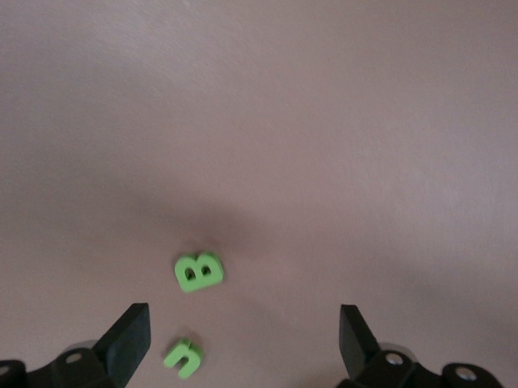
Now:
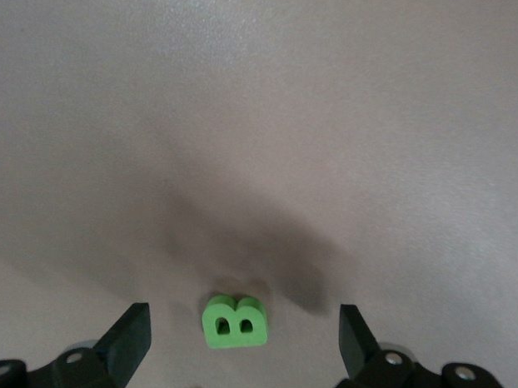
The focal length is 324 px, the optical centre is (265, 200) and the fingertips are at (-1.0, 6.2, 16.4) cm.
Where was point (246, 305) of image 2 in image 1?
[204, 256]
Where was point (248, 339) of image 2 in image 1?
[209, 279]
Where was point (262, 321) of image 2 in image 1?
[217, 265]
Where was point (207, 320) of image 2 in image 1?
[179, 272]
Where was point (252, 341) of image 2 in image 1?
[212, 281]
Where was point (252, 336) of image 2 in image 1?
[211, 277]
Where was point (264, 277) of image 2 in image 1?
[214, 237]
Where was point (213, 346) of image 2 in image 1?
[186, 290]
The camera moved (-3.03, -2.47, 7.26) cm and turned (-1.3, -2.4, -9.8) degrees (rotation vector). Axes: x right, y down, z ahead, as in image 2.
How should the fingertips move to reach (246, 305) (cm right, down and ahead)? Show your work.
In image 1: (204, 256)
Lens distortion: small
Without the rotation = (204, 256) rotated by (1.3, 2.4, 9.8) degrees = (210, 238)
Parallax in y = 238 - 305 = -67 px
Pixels from centre = 238 - 200 = 38 px
Depth = (focal length * move down - pixels from centre * move ahead) / parallax = (324 * (-2.47) - 38 * 7.26) / (-67) = (-800.28 - 275.88) / (-67) = -1076.16 / (-67) = 16.1 cm
Right of the camera = (x - centre x) * depth / focal length = (246 - 265) * 16.1 / 324 = -0.9 cm
Down from the camera = (y - centre y) * depth / focal length = (305 - 200) * 16.1 / 324 = 5.2 cm
Offset = (right, down, depth) - fingertips = (-0.9, 5.2, 16.1) - (-1.0, 6.2, 16.4) = (0.1, -1.0, -0.3) cm
Between the fingers? yes
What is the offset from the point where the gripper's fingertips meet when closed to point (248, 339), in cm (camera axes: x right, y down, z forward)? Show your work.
In image 1: (209, 279)
Lens distortion: small
Without the rotation = (209, 279) rotated by (1.3, 2.4, 9.8) degrees = (211, 261)
Parallax in y = 261 - 339 = -78 px
Pixels from centre = 261 - 200 = 61 px
Depth = (focal length * move down - pixels from centre * move ahead) / parallax = (324 * (-2.47) - 61 * 7.26) / (-78) = (-800.28 - 442.86) / (-78) = -1243.14 / (-78) = 15.9 cm
Right of the camera = (x - centre x) * depth / focal length = (248 - 265) * 15.9 / 324 = -0.8 cm
Down from the camera = (y - centre y) * depth / focal length = (339 - 200) * 15.9 / 324 = 6.8 cm
Offset = (right, down, depth) - fingertips = (-0.8, 6.8, 15.9) - (-1.0, 6.2, 16.4) = (0.2, 0.6, -0.5) cm
Between the fingers? yes
